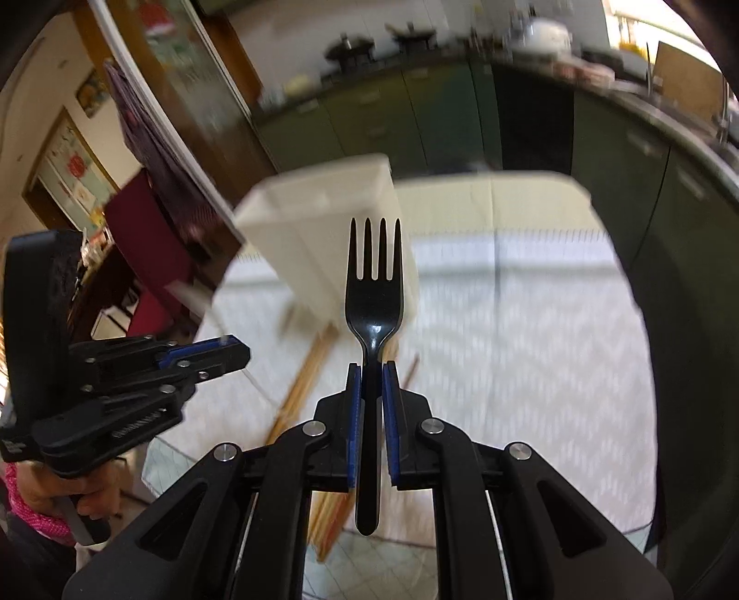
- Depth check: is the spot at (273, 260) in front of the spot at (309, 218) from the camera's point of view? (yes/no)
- No.
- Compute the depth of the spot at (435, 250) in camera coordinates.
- 343 mm.
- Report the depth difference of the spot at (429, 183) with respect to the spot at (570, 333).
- 208 mm.
